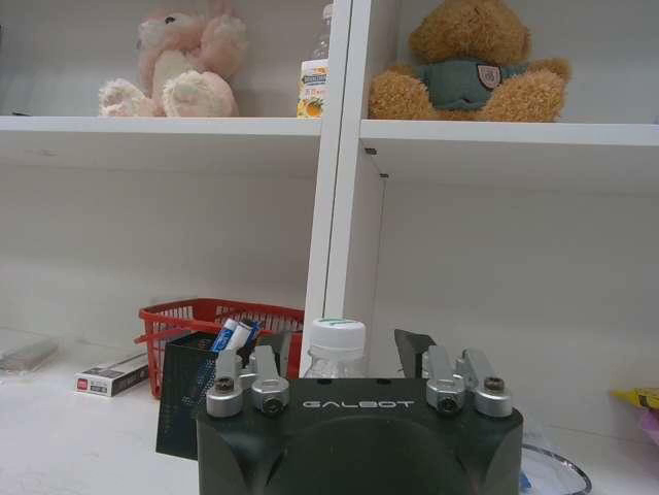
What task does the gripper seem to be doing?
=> Reaching for a white-capped bottle
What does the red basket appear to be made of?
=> Red plastic
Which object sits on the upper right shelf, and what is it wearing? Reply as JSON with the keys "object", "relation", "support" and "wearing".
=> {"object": "brown teddy bear", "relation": "on", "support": "upper right shelf", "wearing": "green top"}
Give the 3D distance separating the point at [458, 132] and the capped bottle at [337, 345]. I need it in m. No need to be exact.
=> about 0.24 m
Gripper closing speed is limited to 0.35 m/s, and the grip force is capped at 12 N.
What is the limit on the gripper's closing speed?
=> The gripper's closing speed is limited to 0.35 m/s.
